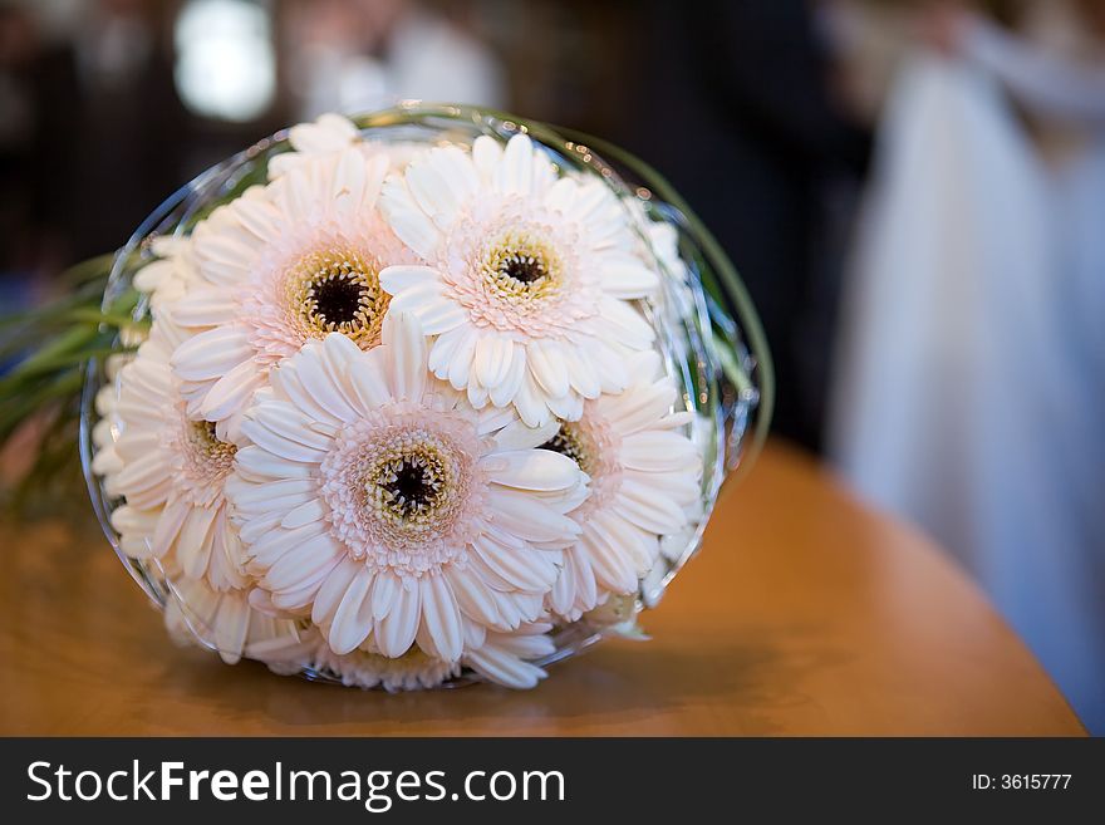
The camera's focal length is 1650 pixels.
Prompt: Range to the gerbera flower center at pixel x=403, y=489?
Response: 493 mm.

Prompt: Could you estimate how far the transparent bouquet wrapper is from the camera?
Response: 563 mm.

Prompt: how far away is the gerbera flower center at pixel x=403, y=489 from the pink-tinged petal at pixel x=531, y=470
Response: 39 mm.

Prompt: So how far is the transparent bouquet wrapper at pixel x=678, y=319 from the bouquet of flowers at pixel x=416, y=401?
Response: 116 mm.

Prompt: What is the true 3D distance from the yellow flower center at pixel x=339, y=295 to the white gerbera daisy at pixel x=398, y=500?
Response: 66 mm.

Prompt: Camera distance of the white gerbera daisy at pixel x=398, y=500?
Response: 491 mm.

Prompt: Tell me the distance from the viewpoint to the bouquet of flowers at pixel x=416, y=401.
Response: 488 mm.

Prompt: How far off is the pink-tinged petal at pixel x=531, y=470 from whoever took this picture?
Response: 493 mm.

